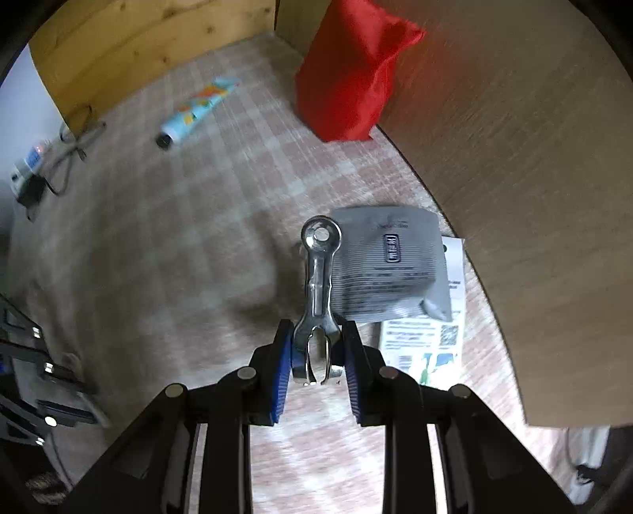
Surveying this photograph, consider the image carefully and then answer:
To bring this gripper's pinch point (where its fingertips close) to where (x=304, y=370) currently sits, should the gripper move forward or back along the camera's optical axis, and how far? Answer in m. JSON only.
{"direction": "back", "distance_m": 0.023}

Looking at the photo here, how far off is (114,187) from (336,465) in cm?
27.0

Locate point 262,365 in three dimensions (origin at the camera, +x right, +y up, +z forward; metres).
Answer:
(-0.020, -0.039, 0.084)

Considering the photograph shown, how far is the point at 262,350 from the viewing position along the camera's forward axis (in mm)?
94

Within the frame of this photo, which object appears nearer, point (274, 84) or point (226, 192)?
point (226, 192)

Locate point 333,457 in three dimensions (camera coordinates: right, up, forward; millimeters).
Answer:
(10, -113, 107)

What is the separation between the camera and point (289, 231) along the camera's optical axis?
14.0 cm

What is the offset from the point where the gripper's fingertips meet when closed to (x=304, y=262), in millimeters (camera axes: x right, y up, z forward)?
(-8, 36, 7)

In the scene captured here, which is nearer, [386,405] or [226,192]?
[386,405]

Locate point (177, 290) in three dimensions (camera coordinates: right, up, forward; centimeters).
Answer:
(-8.5, -1.7, 13.2)

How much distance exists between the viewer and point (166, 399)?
0.058m

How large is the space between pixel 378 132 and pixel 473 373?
0.180 m

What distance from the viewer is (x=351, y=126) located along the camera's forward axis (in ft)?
0.441

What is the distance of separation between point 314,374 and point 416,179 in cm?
13.8

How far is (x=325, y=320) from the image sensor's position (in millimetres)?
113

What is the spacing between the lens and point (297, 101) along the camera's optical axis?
0.527 ft

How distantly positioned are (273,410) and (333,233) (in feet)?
0.290

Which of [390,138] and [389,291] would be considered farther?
[390,138]

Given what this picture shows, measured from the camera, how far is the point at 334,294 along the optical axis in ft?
0.414

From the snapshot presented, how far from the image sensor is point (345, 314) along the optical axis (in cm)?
12.1

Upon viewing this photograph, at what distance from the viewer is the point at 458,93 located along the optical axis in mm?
90

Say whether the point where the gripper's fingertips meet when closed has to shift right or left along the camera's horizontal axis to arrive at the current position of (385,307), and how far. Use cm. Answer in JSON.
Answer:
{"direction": "right", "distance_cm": 3.3}

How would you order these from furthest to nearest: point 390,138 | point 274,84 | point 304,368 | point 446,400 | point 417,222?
point 274,84 → point 390,138 → point 417,222 → point 304,368 → point 446,400

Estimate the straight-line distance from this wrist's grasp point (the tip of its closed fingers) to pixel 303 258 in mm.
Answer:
40

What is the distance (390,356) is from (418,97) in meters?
0.152

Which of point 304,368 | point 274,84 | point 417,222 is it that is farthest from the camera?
point 274,84

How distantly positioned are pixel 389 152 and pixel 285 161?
0.073 meters
